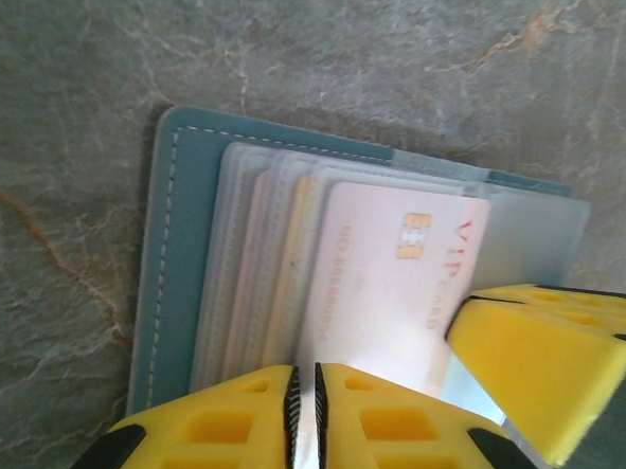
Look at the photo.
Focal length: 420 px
Any idea how far the pale pink card seen at <378, 281> is from the spot at <111, 402>, in centimeters? Answer: 6.3
What distance separates the card holder seen at <173, 270> from the camera, in centimeters? Answer: 8.0
Do you think the spot at <275, 421> or the gold chip seen at <416, 235> is closer to the camera? Answer: spot at <275, 421>
Checking: how far is the spot at <265, 400> from my camera right now, in centimeters? Answer: 7.2
How far does the spot at <92, 0> lie from the point of view of this shot, in centimeters? Answer: 6.3
